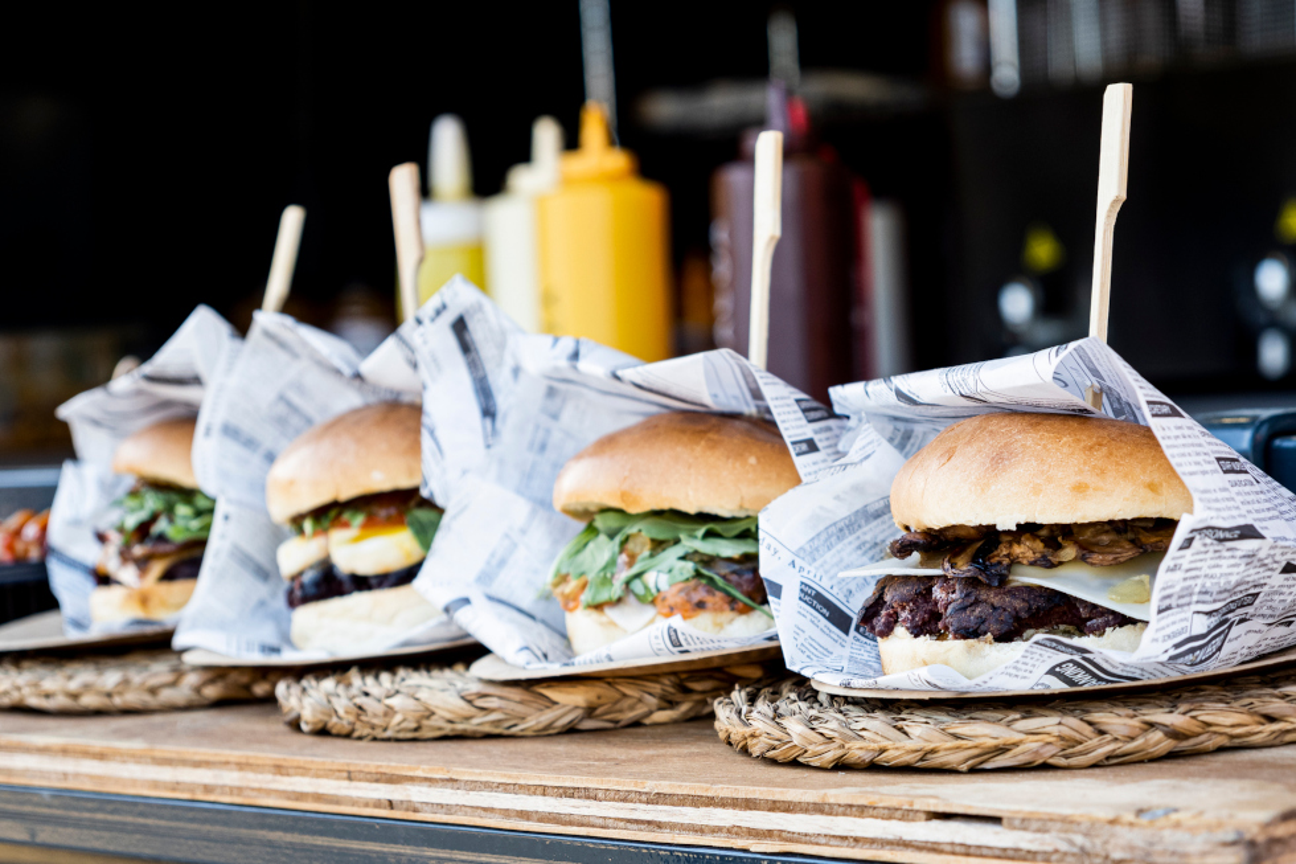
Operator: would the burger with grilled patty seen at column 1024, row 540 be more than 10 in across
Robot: No
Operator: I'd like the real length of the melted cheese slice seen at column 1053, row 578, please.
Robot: Around 4.3 in
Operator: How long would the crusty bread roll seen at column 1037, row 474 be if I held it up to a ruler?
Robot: Around 3.8 in
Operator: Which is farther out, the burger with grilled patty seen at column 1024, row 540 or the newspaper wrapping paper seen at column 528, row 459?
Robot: The newspaper wrapping paper
